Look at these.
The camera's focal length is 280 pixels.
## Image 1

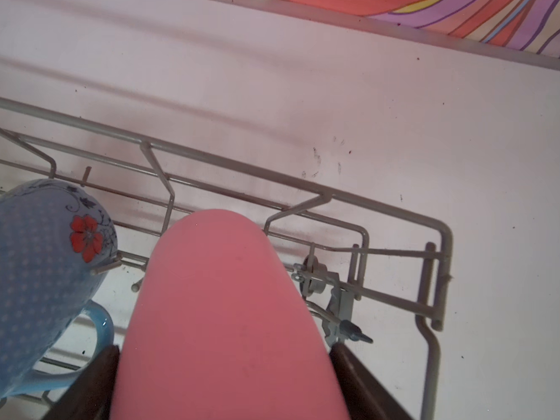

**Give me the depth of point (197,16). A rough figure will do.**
12 inches.

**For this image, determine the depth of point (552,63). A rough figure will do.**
17 inches.

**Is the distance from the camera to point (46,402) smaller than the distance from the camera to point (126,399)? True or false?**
False.

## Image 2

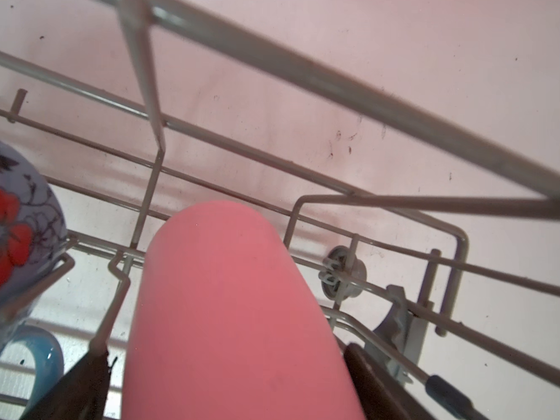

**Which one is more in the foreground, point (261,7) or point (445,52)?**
Point (261,7).

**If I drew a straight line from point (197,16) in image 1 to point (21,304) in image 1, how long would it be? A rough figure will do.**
13 inches.

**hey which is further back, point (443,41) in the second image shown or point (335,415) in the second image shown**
Point (443,41) in the second image shown.

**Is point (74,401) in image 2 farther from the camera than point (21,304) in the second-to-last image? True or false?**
False.

